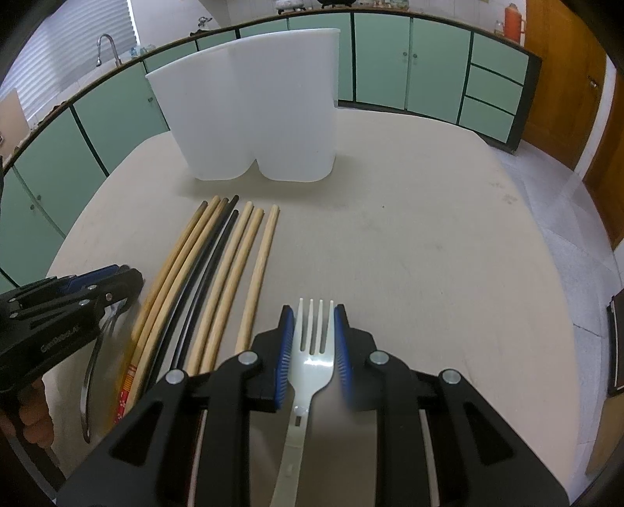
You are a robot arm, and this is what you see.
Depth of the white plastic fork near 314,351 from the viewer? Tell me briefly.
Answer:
The white plastic fork near 314,351 sits 11.5 cm from the camera.
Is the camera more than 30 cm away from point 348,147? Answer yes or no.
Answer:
No
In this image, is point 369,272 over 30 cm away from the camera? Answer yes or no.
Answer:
No
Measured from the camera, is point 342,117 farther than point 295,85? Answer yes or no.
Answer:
Yes
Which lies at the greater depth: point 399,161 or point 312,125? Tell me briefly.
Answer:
Of the pair point 399,161 and point 312,125, the one farther out is point 399,161.
